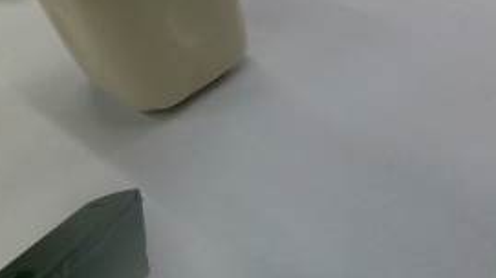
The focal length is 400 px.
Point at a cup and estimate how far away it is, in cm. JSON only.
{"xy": [143, 22], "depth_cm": 16.9}
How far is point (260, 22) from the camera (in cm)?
26.5
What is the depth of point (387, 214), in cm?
16.0
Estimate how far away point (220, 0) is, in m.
0.192
